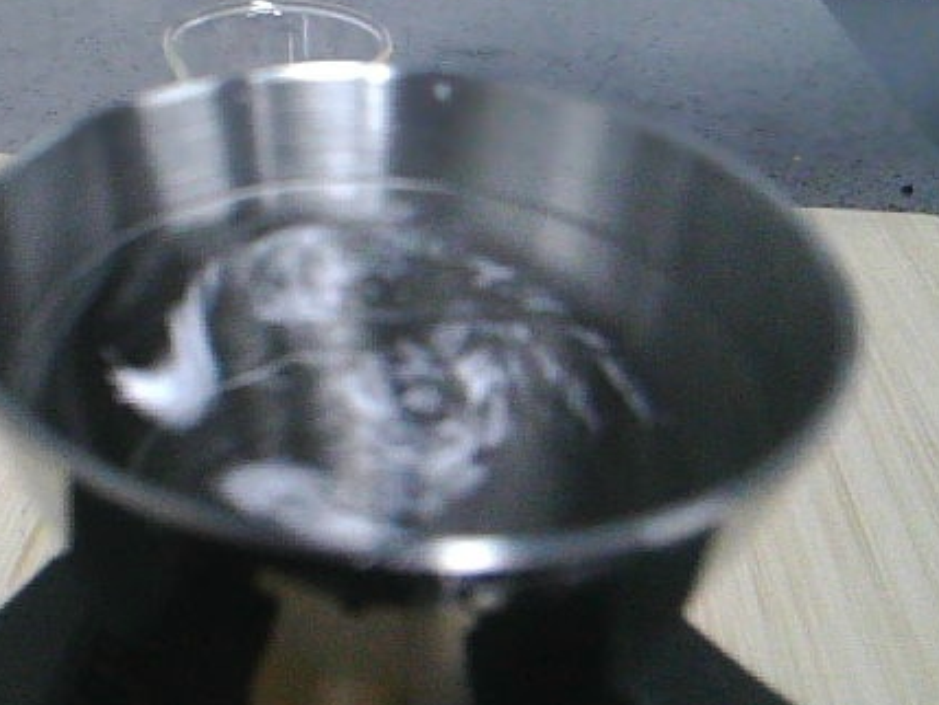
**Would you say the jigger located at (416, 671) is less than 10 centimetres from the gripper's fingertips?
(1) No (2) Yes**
2

